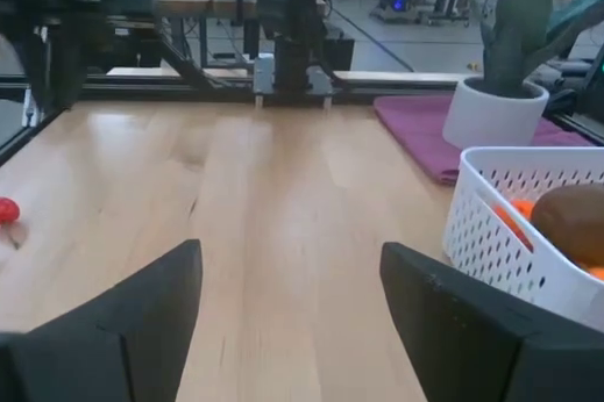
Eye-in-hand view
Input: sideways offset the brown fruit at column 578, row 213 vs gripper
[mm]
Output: Right: 189 millimeters
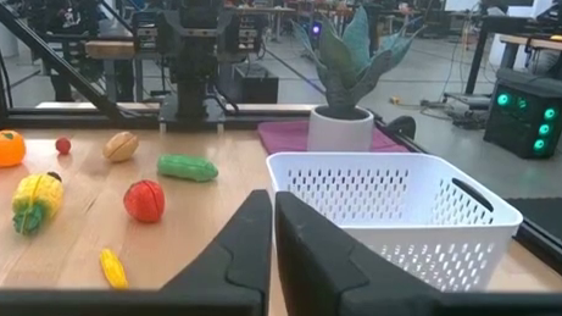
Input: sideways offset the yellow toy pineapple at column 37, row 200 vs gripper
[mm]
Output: Left: 225 millimeters
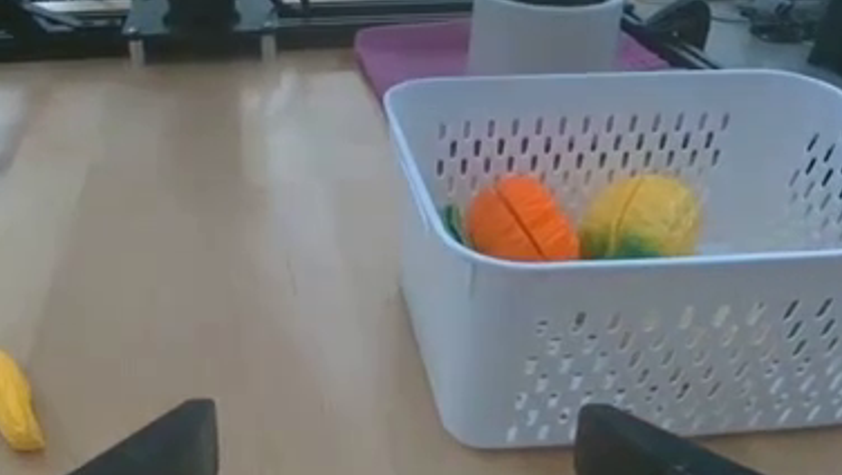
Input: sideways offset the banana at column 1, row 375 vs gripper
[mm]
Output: Left: 142 millimeters
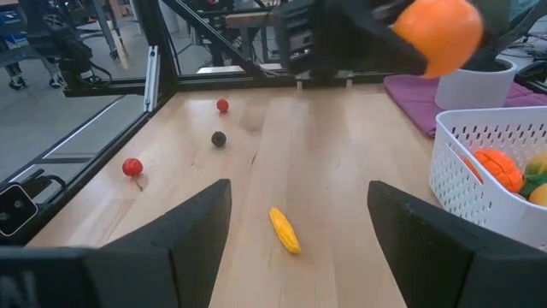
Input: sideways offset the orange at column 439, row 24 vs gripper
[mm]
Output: Right: 101 millimeters
